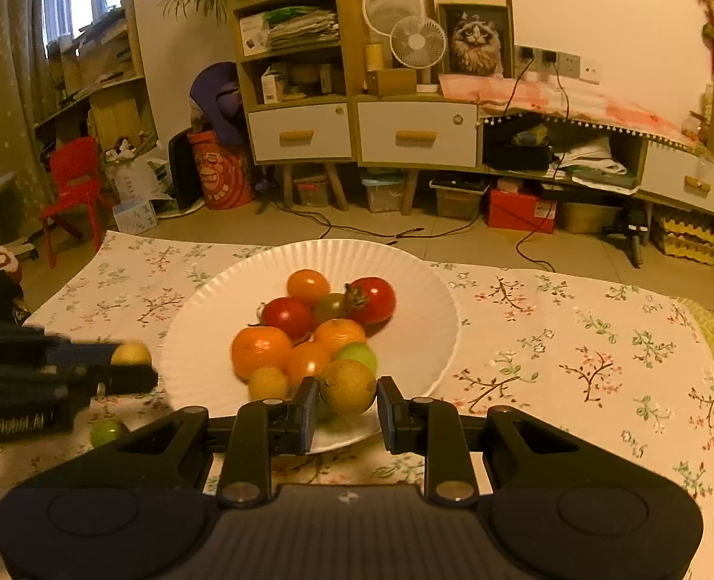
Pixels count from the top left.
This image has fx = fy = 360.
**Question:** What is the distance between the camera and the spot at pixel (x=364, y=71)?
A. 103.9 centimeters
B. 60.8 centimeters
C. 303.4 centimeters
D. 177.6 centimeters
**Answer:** A.

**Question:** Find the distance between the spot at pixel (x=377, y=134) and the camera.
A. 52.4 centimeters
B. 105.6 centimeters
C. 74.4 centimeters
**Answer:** B.

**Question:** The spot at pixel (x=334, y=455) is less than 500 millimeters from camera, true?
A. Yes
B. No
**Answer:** A.

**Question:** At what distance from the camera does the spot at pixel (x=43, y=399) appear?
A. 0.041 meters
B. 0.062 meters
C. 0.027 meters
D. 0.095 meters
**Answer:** D.

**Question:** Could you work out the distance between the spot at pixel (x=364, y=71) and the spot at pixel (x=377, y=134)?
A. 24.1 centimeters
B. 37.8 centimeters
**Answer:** A.

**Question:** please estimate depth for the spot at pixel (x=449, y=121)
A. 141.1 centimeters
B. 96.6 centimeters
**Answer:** B.

